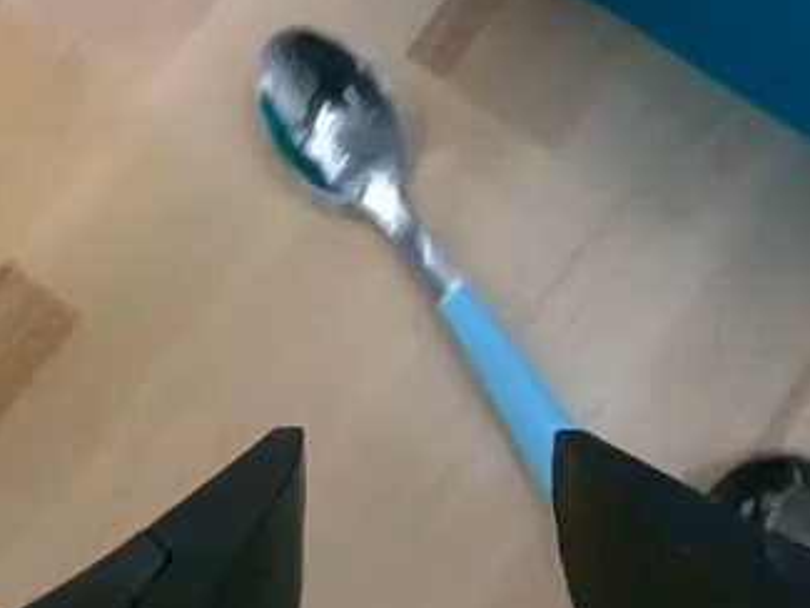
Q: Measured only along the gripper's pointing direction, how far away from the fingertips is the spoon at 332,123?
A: 9.0 centimetres
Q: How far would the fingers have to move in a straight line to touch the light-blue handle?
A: 6.8 centimetres
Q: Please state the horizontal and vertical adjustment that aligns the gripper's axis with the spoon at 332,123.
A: 1.6 centimetres left and 3.5 centimetres up
